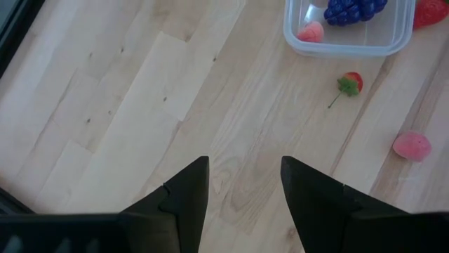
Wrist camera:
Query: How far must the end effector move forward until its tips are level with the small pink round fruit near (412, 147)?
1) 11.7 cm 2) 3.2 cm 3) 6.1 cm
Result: 1)
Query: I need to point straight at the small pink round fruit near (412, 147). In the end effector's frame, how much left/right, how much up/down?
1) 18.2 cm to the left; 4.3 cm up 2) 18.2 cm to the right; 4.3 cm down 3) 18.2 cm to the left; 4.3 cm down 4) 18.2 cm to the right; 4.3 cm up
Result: 2)
